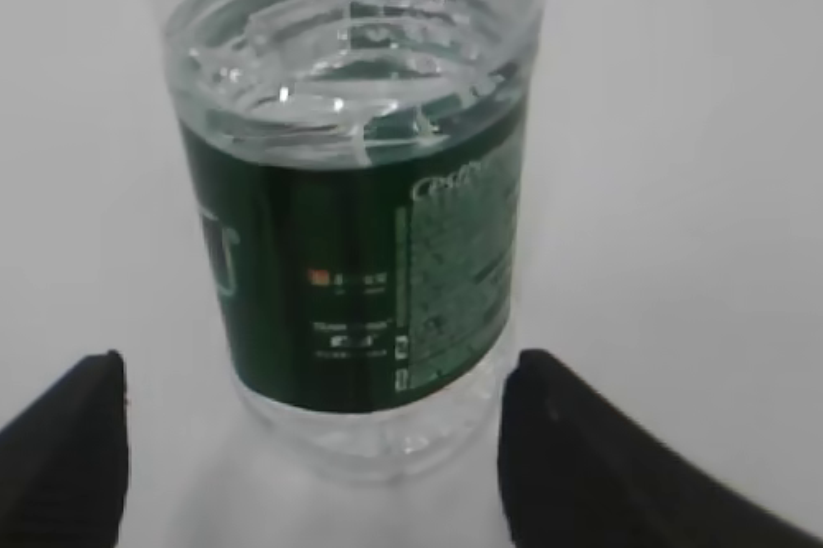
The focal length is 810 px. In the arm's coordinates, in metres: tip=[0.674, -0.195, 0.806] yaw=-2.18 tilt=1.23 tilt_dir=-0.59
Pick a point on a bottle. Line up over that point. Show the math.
Bottle: pixel (353, 224)
Where the gripper would land: (314, 535)
Offset right in the picture ~ 0.008 m
Offset up in the picture ~ 0.017 m
Picture right, in the arm's axes = (cos(yaw), sin(yaw)) = (cos(-2.18), sin(-2.18)) = (-0.572, -0.820)
Picture up, in the arm's axes = (-sin(yaw), cos(yaw)) = (0.820, -0.572)
Move = offset right * picture right + offset up * picture up = 0.008 * (-0.572, -0.820) + 0.017 * (0.820, -0.572) = (0.009, -0.016) m
Target = tip + move = (0.674, -0.195) + (0.009, -0.016) = (0.683, -0.211) m
Length of the move = sqrt(0.009**2 + (-0.016)**2) = 0.018 m
Lined up before the move (within 0.02 m)? 0.018 < 0.02, so yes
